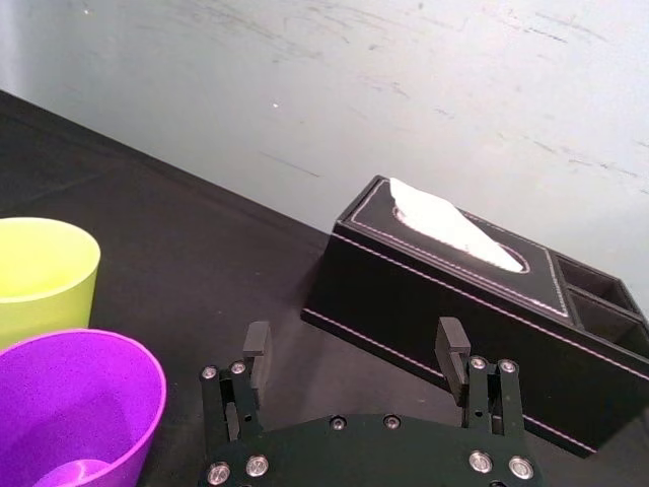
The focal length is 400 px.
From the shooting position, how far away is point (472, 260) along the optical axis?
0.29 meters

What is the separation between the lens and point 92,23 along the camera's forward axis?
2.372 feet

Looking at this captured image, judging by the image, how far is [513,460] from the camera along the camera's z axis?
0.11 metres

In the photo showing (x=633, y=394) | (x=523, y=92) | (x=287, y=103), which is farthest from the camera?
(x=287, y=103)

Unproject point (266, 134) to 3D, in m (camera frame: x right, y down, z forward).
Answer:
(-0.109, -0.203, 0.701)

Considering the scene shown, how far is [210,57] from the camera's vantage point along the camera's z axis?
67.6 centimetres

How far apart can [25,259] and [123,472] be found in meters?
0.14

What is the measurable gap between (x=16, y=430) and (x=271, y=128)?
0.60 meters

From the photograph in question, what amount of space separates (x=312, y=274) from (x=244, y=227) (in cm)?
9.0

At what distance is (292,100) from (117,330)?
1.654ft

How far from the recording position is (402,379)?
0.30 metres

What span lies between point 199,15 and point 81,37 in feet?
0.87

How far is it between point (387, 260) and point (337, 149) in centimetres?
43.3

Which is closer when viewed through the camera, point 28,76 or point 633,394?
point 633,394

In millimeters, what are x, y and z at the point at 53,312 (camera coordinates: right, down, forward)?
(-122, 28, 176)

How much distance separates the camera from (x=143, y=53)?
0.71 metres

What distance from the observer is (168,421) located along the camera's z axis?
0.734 ft

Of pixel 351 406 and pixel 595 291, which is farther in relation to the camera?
pixel 595 291

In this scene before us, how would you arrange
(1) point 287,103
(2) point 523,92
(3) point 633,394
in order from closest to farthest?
(3) point 633,394, (2) point 523,92, (1) point 287,103

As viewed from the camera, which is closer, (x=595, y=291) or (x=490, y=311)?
(x=490, y=311)

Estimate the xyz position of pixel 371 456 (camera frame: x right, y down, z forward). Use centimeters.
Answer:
(1.2, 5.9, 11.3)

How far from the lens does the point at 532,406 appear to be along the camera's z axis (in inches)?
11.28

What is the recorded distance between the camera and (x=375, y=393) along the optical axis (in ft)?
0.94
